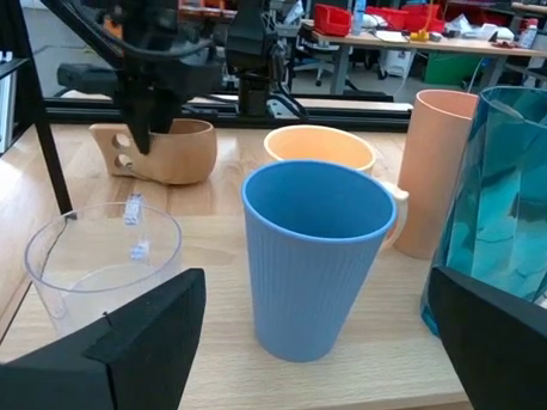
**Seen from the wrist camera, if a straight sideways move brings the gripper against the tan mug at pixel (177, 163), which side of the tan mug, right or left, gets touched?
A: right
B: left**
A: right

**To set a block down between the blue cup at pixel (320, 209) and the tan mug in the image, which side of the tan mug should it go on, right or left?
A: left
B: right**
B: right

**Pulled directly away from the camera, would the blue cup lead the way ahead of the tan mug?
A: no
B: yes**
A: no

